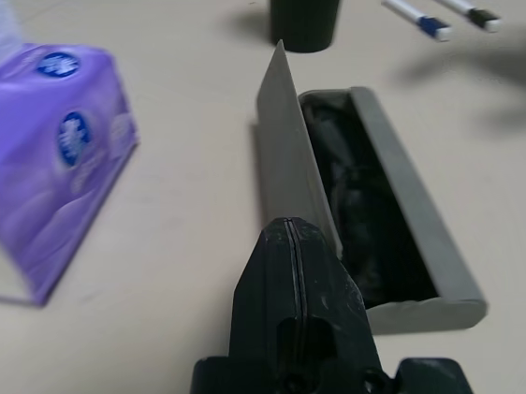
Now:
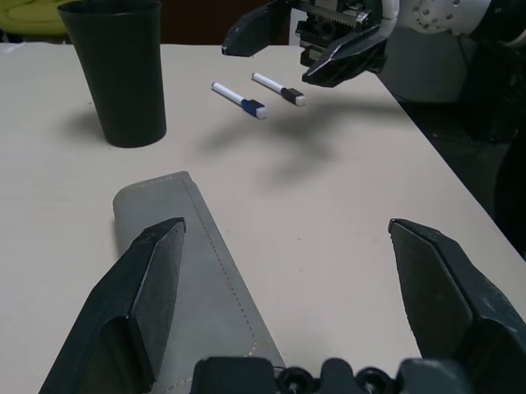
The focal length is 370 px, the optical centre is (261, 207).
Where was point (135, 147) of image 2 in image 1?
[300, 52]
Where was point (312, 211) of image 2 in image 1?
[504, 153]
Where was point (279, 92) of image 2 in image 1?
[465, 13]
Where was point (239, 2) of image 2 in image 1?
out of view
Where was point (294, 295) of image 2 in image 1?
[481, 240]
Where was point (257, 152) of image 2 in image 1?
[437, 78]
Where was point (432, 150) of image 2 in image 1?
out of view
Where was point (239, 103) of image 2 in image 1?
[415, 20]
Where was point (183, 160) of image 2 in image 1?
[352, 74]
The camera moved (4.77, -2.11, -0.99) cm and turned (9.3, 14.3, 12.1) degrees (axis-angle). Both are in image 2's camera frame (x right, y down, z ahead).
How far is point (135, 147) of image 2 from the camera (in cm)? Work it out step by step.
Same point in image 1: (300, 52)
Lens distortion: small
With the camera's turn undone = (300, 52) rotated by (-9.3, -14.3, -12.1) degrees = (182, 122)
Parallax in x = 182 - 135 = 47 px
Pixels from centre = 182 - 261 = -79 px
Depth = (focal length * move right - pixels from centre * move ahead) / parallax = (370 * 4.77 - (-79) * (-0.99)) / 47 = (1764.9 - 78.21) / 47 = 1686.69 / 47 = 35.9 cm
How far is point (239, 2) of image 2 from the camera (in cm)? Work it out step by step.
Same point in image 1: out of view, so can't triangulate
Estimated depth ~ 206.0 cm
